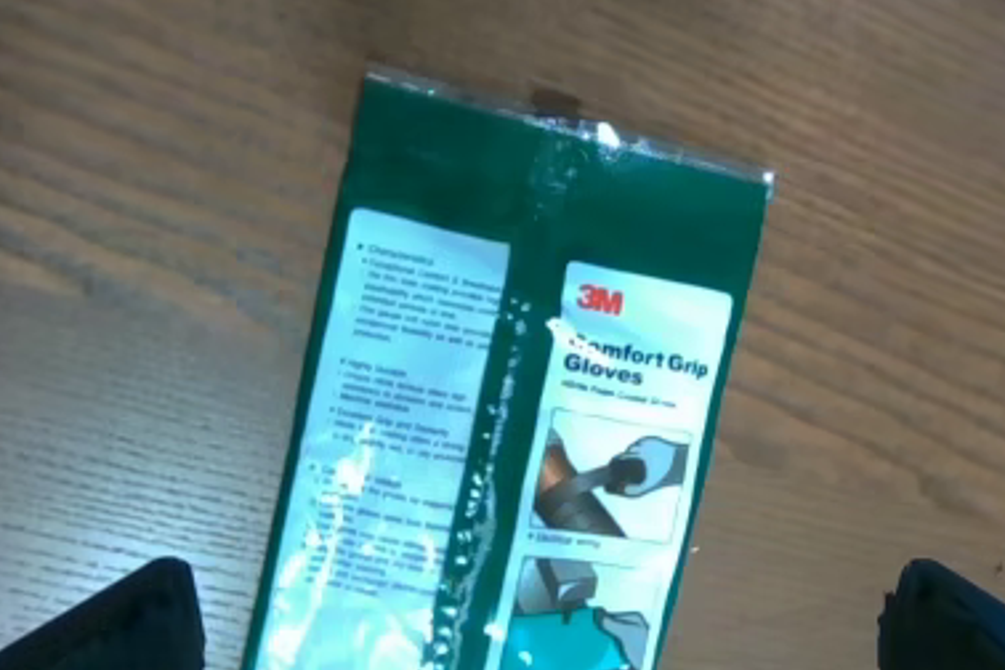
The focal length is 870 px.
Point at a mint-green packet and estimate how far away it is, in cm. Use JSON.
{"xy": [543, 245], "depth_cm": 27.6}
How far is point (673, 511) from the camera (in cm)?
29.2
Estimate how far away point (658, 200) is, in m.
0.287
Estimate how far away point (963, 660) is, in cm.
7.8
